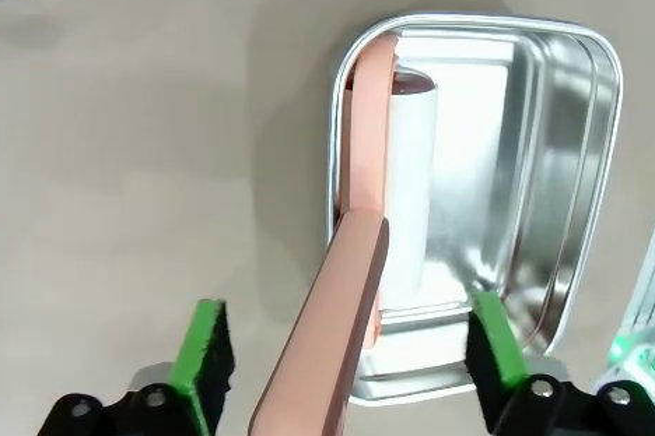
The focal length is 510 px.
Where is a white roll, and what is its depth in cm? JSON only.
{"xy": [413, 109], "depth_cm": 19.0}
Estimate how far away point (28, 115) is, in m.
0.20
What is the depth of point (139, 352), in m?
0.26
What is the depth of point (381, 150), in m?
0.18
